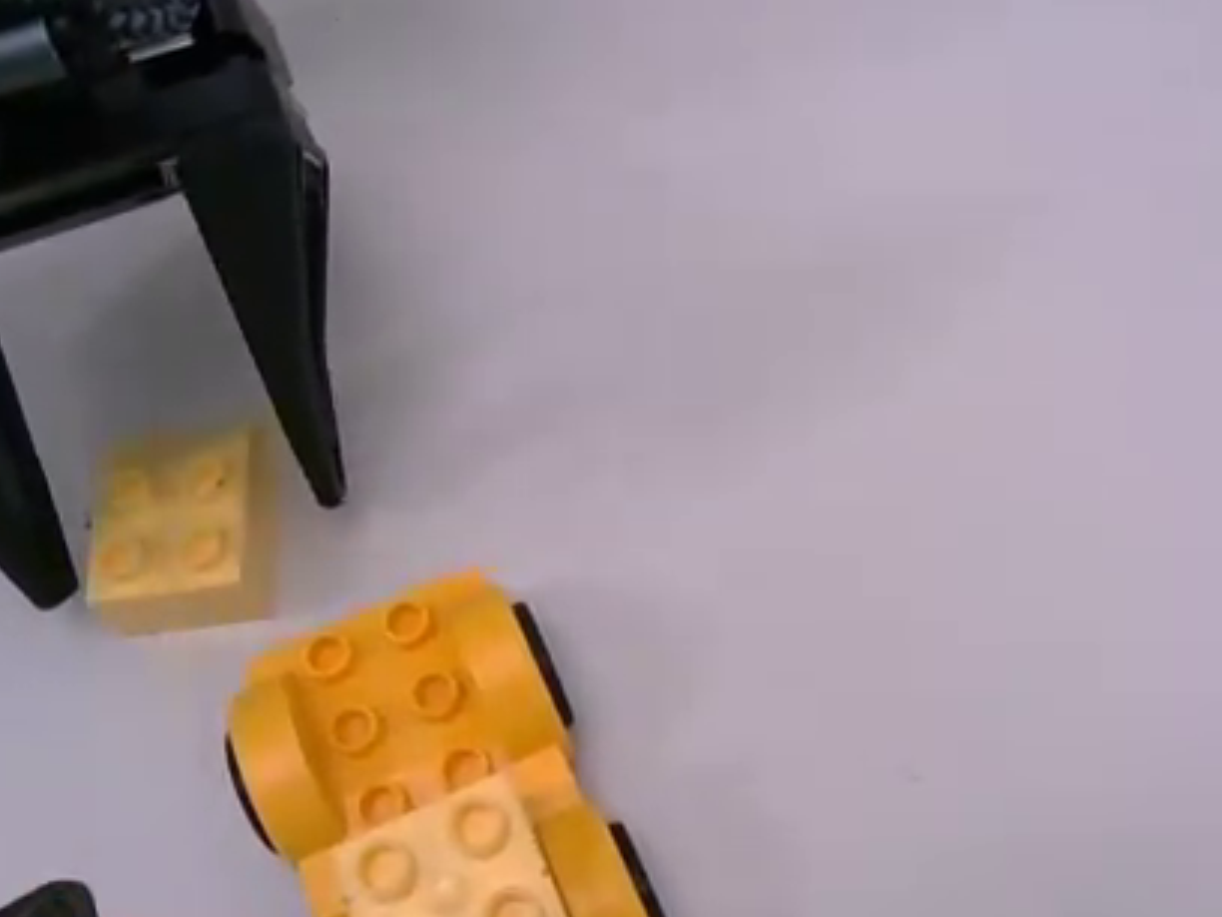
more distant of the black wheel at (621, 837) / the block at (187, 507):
the block
